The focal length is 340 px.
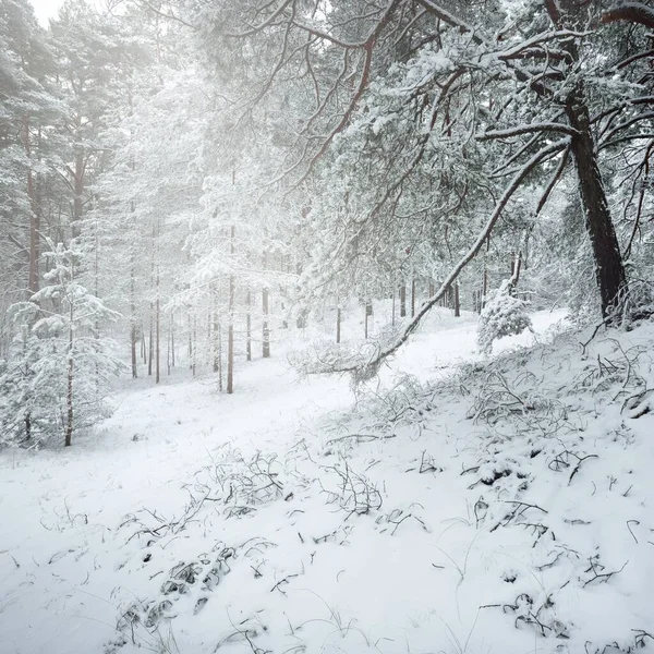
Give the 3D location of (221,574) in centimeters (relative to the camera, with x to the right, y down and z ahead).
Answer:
(-96, 226, 314)

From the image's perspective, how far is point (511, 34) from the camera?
6.22 metres

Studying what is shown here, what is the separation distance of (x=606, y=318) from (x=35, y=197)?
24961 millimetres

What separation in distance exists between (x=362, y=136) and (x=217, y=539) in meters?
4.81

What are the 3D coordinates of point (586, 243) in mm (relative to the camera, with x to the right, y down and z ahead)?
(4445, -1426, 5898)

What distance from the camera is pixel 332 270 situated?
5230 mm

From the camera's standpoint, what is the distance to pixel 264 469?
547cm

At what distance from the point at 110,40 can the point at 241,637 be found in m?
31.4

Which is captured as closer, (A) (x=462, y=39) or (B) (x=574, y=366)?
(A) (x=462, y=39)

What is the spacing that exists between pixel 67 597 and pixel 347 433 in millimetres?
3850

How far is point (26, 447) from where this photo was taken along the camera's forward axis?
948 centimetres

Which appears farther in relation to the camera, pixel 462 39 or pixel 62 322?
pixel 62 322

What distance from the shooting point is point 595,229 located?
527 centimetres

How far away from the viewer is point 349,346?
5.96 m

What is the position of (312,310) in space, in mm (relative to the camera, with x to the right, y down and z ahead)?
(-232, -267, 5445)

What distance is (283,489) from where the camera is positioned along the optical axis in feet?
14.6

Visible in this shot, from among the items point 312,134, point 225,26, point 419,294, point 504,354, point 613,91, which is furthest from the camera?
point 419,294

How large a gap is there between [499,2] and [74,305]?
12.6 meters

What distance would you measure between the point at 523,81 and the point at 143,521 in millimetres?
8462

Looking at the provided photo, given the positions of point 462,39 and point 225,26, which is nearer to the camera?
point 462,39

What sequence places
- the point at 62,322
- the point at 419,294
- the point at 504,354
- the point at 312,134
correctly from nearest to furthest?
the point at 312,134, the point at 504,354, the point at 62,322, the point at 419,294

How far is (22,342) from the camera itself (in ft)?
33.1

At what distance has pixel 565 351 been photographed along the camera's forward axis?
5297mm
